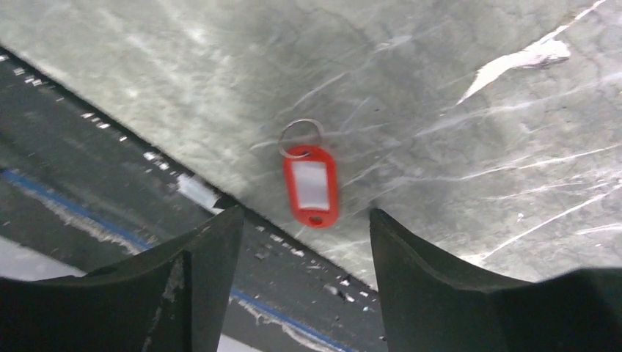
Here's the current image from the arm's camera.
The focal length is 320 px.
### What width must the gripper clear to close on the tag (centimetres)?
Roughly 2.2 cm.

